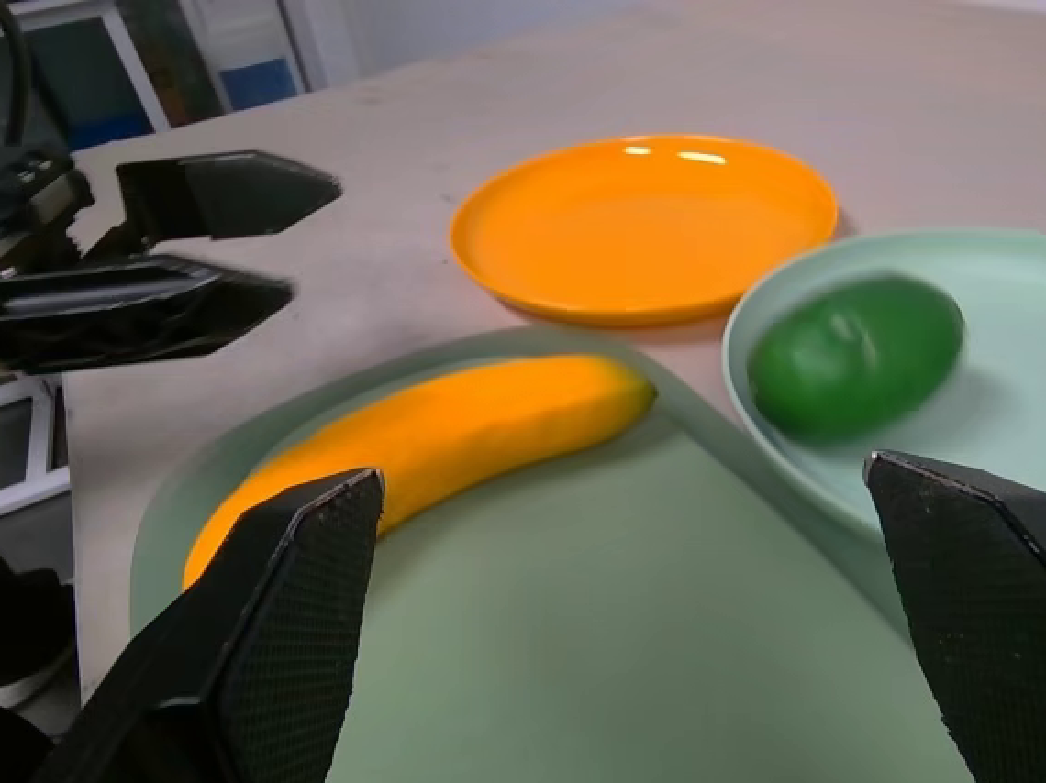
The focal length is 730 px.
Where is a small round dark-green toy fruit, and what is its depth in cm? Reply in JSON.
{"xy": [856, 354], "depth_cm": 23.5}
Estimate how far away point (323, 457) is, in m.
0.223
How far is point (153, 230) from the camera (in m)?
0.270
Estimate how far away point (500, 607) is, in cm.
21.5
